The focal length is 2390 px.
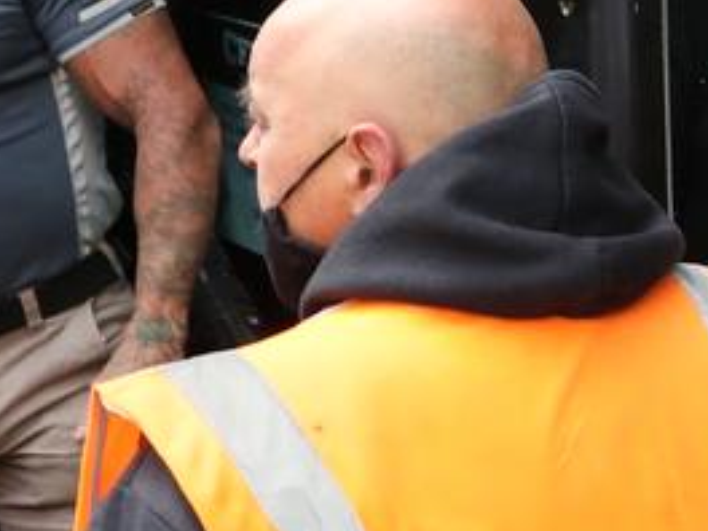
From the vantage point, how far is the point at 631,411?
1998mm

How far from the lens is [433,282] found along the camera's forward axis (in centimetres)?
197

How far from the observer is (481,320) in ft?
6.53

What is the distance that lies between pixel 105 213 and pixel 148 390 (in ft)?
6.98

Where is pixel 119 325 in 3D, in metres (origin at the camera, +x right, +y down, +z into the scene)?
(-0.39, 0.10, 4.06)

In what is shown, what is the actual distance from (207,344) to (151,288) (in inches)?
24.5

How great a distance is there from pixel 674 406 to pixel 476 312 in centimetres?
19

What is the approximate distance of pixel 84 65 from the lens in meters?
3.93

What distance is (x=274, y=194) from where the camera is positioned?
2.15 m

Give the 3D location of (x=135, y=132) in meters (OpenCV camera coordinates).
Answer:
(-0.37, -0.22, 4.06)

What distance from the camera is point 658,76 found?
340cm

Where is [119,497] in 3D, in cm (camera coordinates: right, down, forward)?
(-19, 19, 194)

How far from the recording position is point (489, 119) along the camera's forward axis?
1989mm

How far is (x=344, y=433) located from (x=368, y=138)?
28 centimetres

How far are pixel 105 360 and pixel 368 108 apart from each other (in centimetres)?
203

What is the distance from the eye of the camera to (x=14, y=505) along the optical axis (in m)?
4.13

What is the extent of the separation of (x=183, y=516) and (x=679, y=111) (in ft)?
7.04

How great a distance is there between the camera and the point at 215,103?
4575 millimetres
